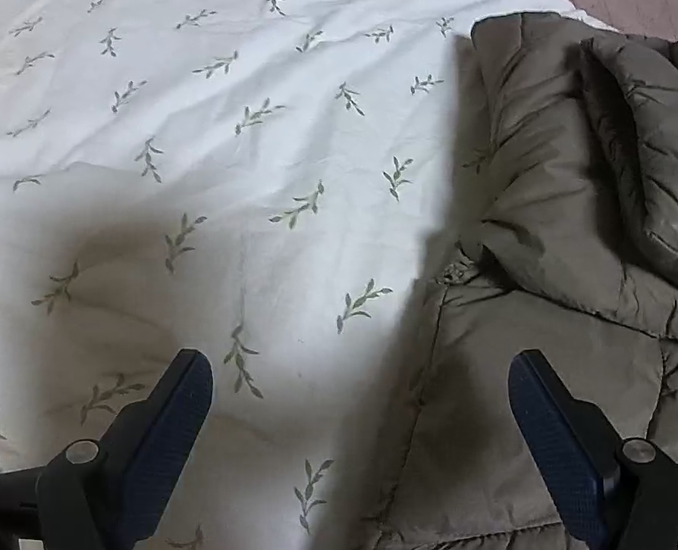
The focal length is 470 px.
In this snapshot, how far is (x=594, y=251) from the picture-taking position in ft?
0.497

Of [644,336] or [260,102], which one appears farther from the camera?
[260,102]

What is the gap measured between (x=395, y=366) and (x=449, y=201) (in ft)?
0.279

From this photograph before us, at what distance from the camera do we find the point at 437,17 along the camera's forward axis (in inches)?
10.93

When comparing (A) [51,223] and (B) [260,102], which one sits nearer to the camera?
(A) [51,223]

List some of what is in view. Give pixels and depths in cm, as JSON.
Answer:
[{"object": "olive-grey quilted puffer jacket", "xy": [629, 299], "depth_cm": 15.1}]

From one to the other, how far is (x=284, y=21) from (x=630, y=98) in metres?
0.195

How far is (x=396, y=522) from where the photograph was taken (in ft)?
0.404

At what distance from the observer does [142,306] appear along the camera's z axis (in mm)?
163

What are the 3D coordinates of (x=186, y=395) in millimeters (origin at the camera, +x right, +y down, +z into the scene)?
(-34, 28, 100)

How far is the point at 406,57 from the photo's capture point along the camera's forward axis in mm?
254

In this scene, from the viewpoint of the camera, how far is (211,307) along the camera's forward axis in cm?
16.7

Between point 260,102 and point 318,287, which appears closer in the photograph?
point 318,287

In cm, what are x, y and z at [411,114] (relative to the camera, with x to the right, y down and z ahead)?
(3.8, -8.5, 23.4)

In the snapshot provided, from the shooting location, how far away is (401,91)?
9.45 inches

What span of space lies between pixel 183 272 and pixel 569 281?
142mm

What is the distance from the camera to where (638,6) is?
0.334 m

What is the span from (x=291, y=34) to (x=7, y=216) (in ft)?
0.591
